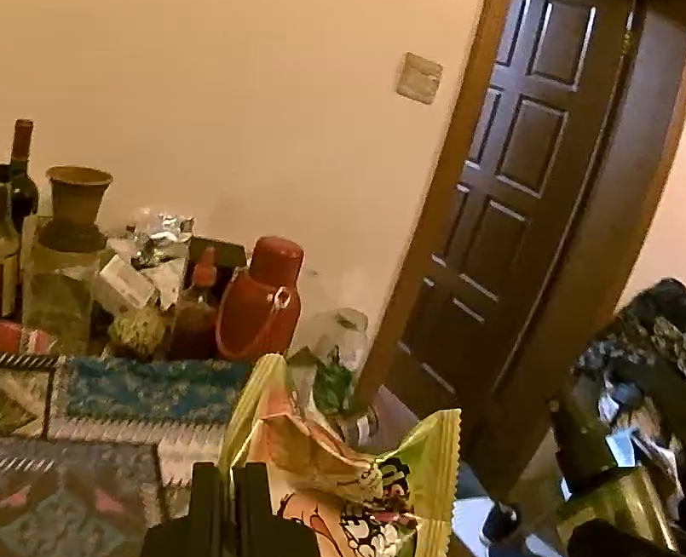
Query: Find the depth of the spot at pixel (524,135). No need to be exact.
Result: 176 cm
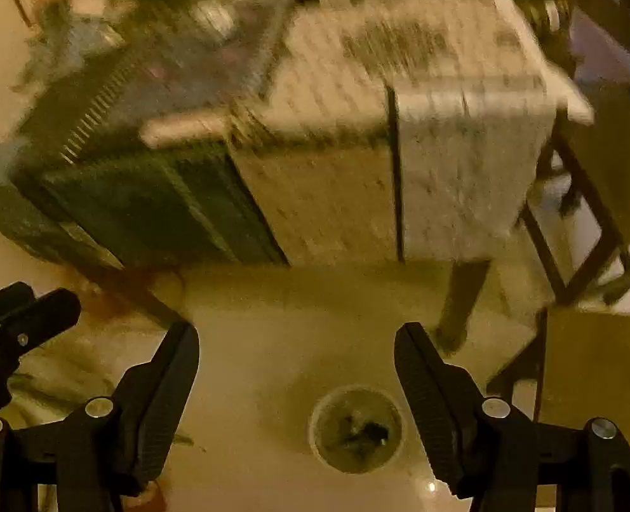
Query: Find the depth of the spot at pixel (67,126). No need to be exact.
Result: 36 cm
